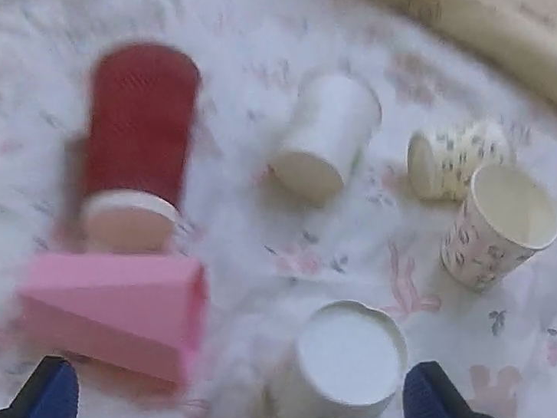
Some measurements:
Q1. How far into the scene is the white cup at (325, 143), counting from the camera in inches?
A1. About 12.1 inches

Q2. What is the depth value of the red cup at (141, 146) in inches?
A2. About 11.3 inches

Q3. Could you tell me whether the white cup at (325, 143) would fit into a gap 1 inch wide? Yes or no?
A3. No

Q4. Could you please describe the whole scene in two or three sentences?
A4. Several cups are scattered over a pale cloth with a pink floral pattern, including a red one, a pink angular one, plain white ones and small patterned ones. Some lie on their sides, while others stand upright or upside down. Dark gripper tips show at the bottom edge, and a beige object crosses the top right corner.

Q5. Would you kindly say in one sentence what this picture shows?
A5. It shows an assortment of cups on a floral cloth, seen from above by a gripper's camera.

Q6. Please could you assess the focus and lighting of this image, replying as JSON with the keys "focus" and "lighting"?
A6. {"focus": "blurry, especially on the left side", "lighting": "soft and fairly even"}

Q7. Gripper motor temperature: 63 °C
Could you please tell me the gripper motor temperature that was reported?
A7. The reported gripper motor temperature is 63 °C.

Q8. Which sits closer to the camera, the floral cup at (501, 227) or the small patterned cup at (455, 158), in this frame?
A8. The floral cup

